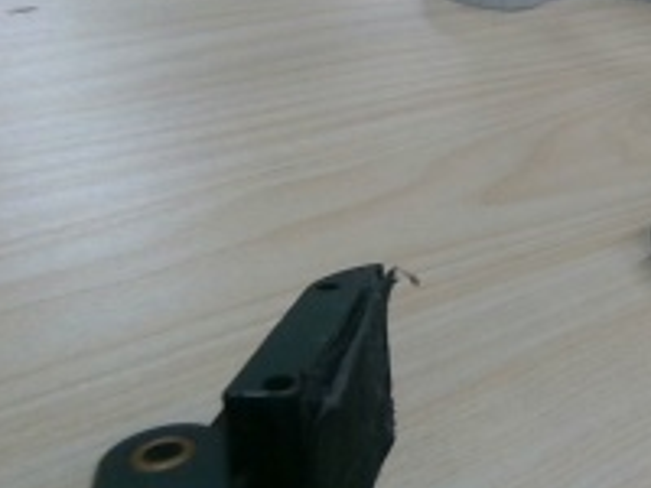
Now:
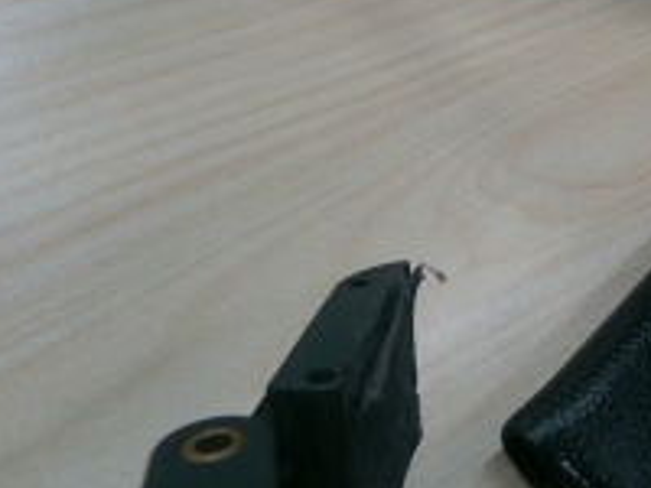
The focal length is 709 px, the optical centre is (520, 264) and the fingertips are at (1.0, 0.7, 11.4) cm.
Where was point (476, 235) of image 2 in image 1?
[628, 148]
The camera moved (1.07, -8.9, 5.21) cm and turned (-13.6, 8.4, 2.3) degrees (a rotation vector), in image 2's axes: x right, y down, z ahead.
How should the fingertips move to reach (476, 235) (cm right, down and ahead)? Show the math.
In image 1: (628, 148)
Lens distortion: small
With the camera's turn undone = (628, 148) rotated by (13.6, -8.4, -2.3) degrees = (518, -36)
Parallax in y = -36 - 235 = -271 px
Pixels from centre = -36 - 264 = -300 px
Depth = (focal length × move down - pixels from centre × move ahead) / parallax = (709 × (-8.9) - (-300) × 5.21) / (-271) = (-6310.1 - (-1563)) / (-271) = -4747.1 / (-271) = 17.5 cm
Right of the camera = (x - centre x) × depth / focal length = (476 - 520) × 17.5 / 709 = -1.1 cm
Down from the camera = (y - centre y) × depth / focal length = (235 - 264) × 17.5 / 709 = -0.7 cm
From the fingertips = (right, down, depth) - fingertips = (-1.1, -0.7, 17.5) - (1.0, 0.7, 11.4) = (-2.1, -1.4, 6.1) cm
Between the fingers? no
